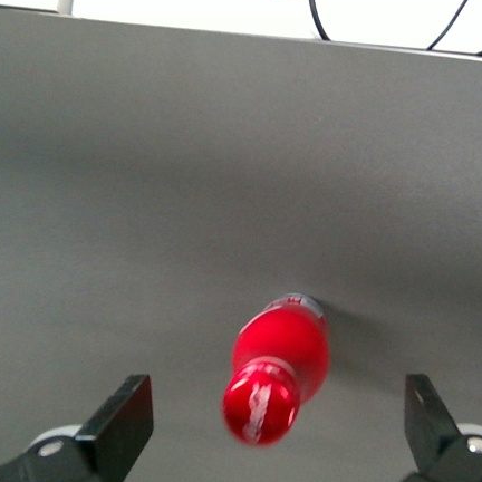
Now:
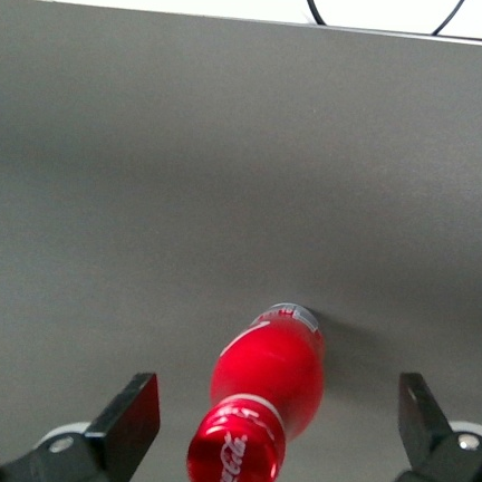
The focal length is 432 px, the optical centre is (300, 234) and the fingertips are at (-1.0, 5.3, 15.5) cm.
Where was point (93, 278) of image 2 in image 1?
[106, 273]
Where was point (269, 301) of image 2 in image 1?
[278, 292]
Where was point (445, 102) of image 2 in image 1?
[439, 111]
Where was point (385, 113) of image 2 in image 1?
[384, 121]
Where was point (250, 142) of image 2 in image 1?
[260, 147]
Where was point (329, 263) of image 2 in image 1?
[333, 257]
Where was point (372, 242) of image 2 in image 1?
[372, 238]
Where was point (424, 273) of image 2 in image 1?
[420, 267]
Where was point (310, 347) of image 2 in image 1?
[318, 327]
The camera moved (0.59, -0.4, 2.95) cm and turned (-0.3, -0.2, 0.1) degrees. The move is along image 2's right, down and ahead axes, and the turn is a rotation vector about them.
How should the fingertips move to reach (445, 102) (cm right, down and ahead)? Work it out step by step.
Same point in image 1: (439, 111)
Lens distortion: small
Corrected for the turn = (439, 111) rotated by (0.3, 0.2, -0.1) degrees = (441, 108)
Parallax in y = 108 - 102 = 6 px, too small to triangulate
Depth ≈ 30.9 cm
Right of the camera ≈ 10.5 cm
Down from the camera ≈ -9.6 cm
Offset = (right, down, depth) - fingertips = (10.5, -9.6, 30.9) - (-1.0, 5.3, 15.5) = (11.5, -14.9, 15.4) cm
If I closed now, would that point be between the fingertips? no
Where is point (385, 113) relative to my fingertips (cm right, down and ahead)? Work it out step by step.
Same point in image 1: (384, 121)
Lens distortion: small
Corrected for the turn = (384, 121) rotated by (0.3, 0.2, -0.1) degrees = (385, 118)
Parallax in y = 118 - 113 = 5 px, too small to triangulate
Depth ≈ 31.0 cm
Right of the camera = (x - centre x) * depth / focal length = (385 - 300) * 31.0 / 432 = 6.1 cm
Down from the camera = (y - centre y) * depth / focal length = (113 - 234) * 31.0 / 432 = -8.7 cm
Offset = (right, down, depth) - fingertips = (6.1, -8.7, 31.0) - (-1.0, 5.3, 15.5) = (7.1, -14.0, 15.5) cm
If I closed now, would that point be between the fingertips? no
